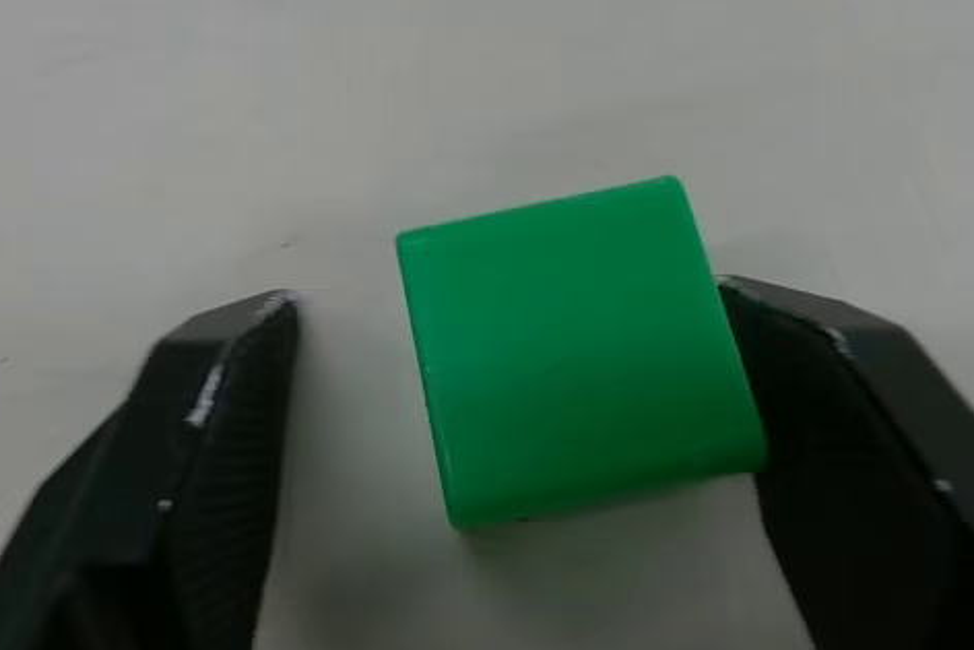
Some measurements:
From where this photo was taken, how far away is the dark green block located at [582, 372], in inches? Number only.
3.1

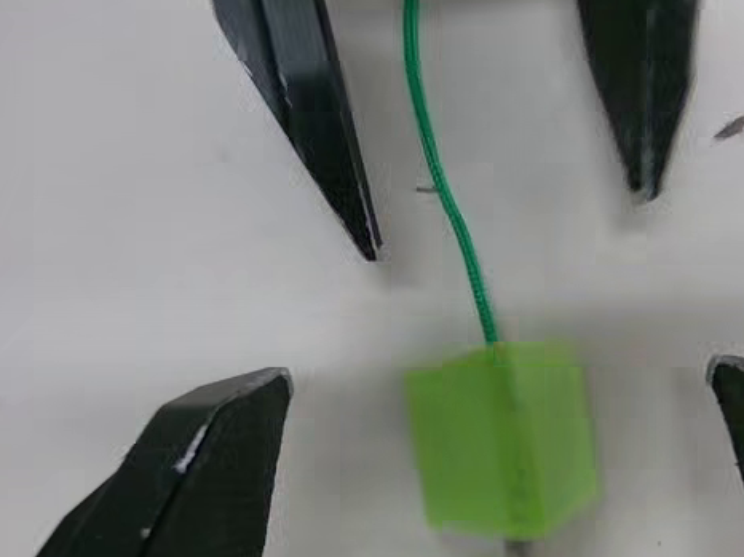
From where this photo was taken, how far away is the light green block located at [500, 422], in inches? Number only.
3.7

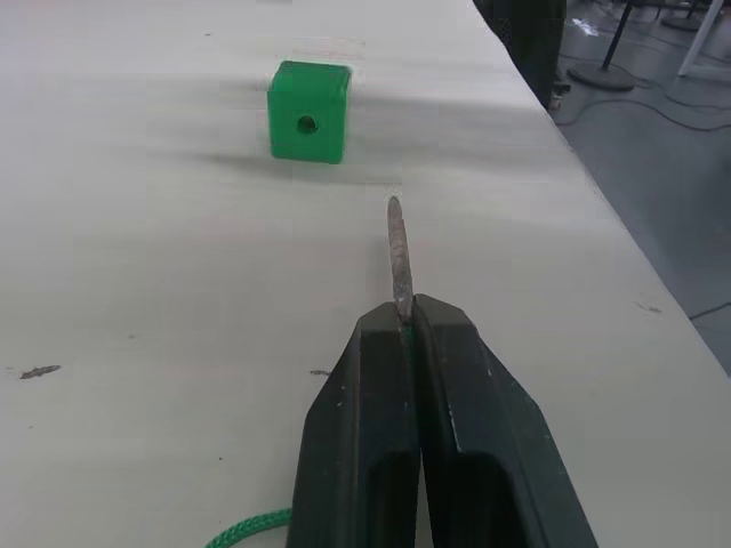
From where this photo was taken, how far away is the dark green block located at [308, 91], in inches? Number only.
6.3

